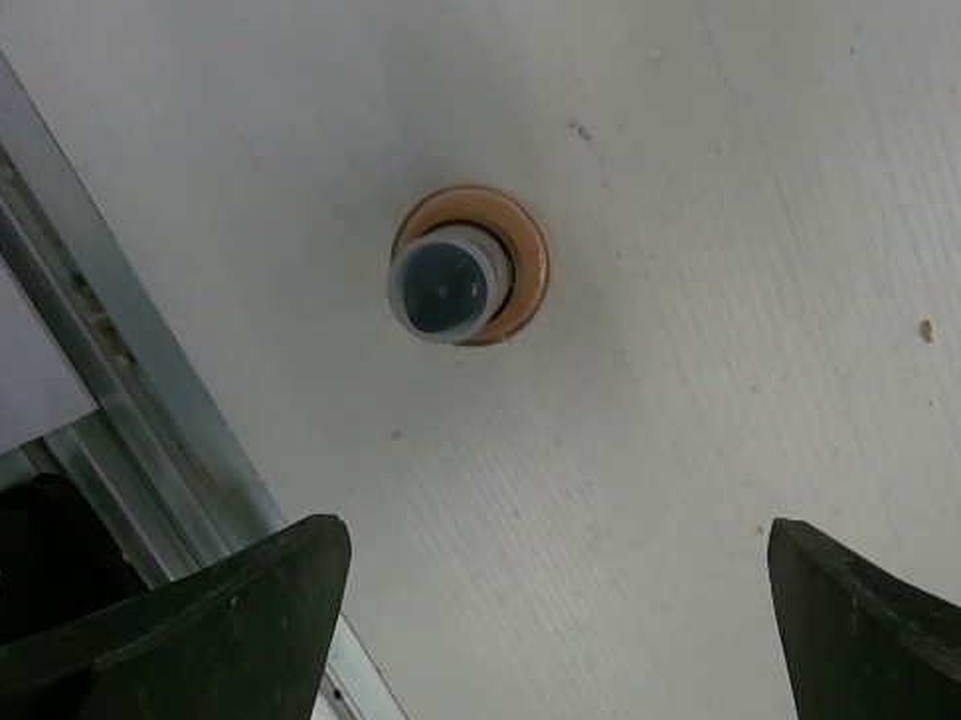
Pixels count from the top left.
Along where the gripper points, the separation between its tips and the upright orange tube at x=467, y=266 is 1.1 inches.
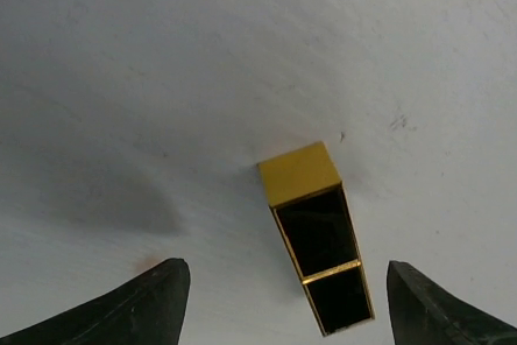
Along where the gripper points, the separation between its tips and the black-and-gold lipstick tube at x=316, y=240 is 0.2 inches.
